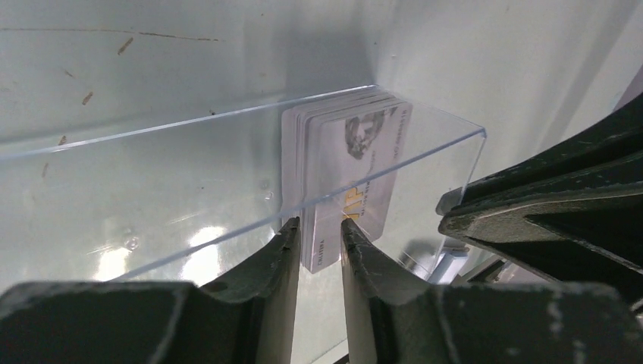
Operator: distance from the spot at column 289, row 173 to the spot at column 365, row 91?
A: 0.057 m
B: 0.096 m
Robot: A
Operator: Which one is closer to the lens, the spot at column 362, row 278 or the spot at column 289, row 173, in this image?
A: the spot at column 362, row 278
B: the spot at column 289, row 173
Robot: A
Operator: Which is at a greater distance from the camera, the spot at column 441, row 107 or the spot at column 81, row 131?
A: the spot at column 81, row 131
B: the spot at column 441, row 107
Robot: B
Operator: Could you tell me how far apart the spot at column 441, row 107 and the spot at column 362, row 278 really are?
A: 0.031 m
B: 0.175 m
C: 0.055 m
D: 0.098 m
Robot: B
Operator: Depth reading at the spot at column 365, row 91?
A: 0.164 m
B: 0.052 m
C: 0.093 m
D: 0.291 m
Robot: A
